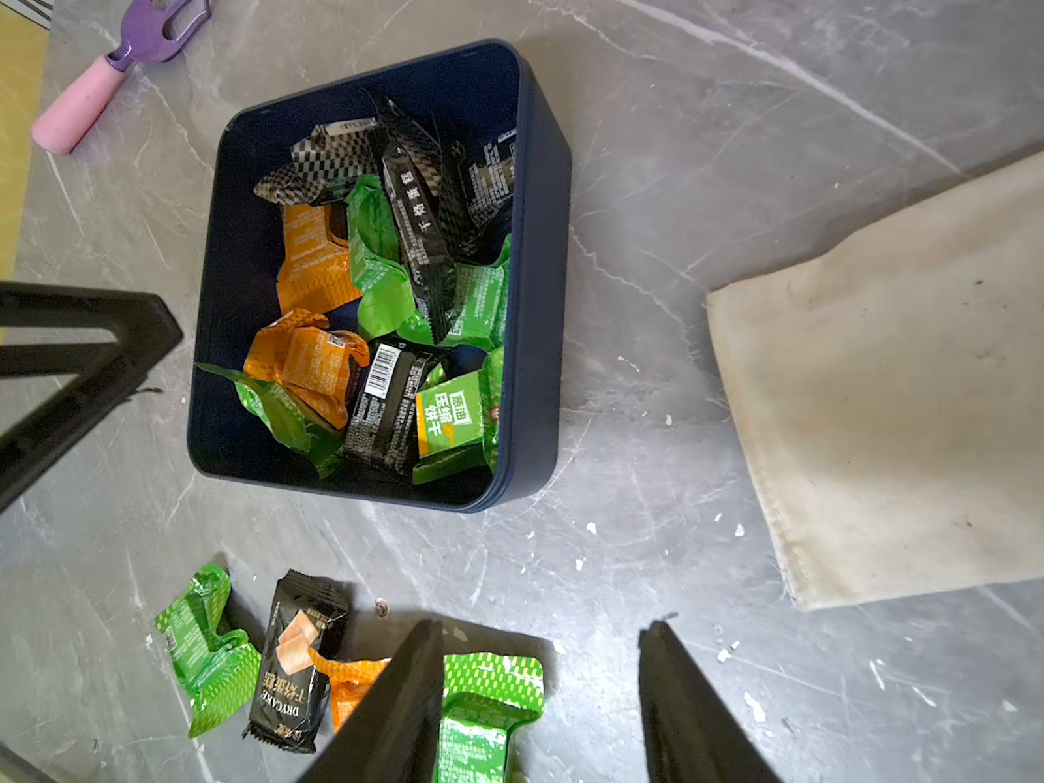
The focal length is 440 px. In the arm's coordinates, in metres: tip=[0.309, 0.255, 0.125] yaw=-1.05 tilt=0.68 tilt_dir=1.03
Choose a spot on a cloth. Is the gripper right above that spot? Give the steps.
Cloth: pixel (935, 363)
Where the gripper would land: (627, 542)
Offset right in the picture: about 0.116 m
Offset up in the picture: about 0.070 m
Picture right, in the arm's axes = (cos(yaw), sin(yaw)) = (cos(-1.05), sin(-1.05)) = (0.498, -0.867)
Picture up, in the arm's axes = (-sin(yaw), cos(yaw)) = (0.867, 0.498)
Move = offset right * picture right + offset up * picture up = 0.116 * (0.498, -0.867) + 0.070 * (0.867, 0.498) = (0.118, -0.066) m
New position = tip + move = (0.309, 0.255) + (0.118, -0.066) = (0.427, 0.189) m
Distance to move = sqrt(0.118^2 + (-0.066)^2) = 0.135 m
Lined up (within 0.02 m)? 0.135 >= 0.02, so no
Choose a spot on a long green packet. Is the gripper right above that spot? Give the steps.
Long green packet: pixel (213, 654)
Where the gripper would land: (627, 542)
Offset right in the picture: about -0.251 m
Offset up in the picture: about -0.077 m
Picture right, in the arm's axes = (cos(yaw), sin(yaw)) = (cos(-1.05), sin(-1.05)) = (0.498, -0.867)
Picture up, in the arm's axes = (-sin(yaw), cos(yaw)) = (0.867, 0.498)
Move = offset right * picture right + offset up * picture up = -0.251 * (0.498, -0.867) + (-0.077) * (0.867, 0.498) = (-0.192, 0.179) m
New position = tip + move = (0.309, 0.255) + (-0.192, 0.179) = (0.117, 0.434) m
Distance to move = sqrt((-0.192)^2 + 0.179^2) = 0.262 m
Lined up (within 0.02 m)? 0.262 >= 0.02, so no
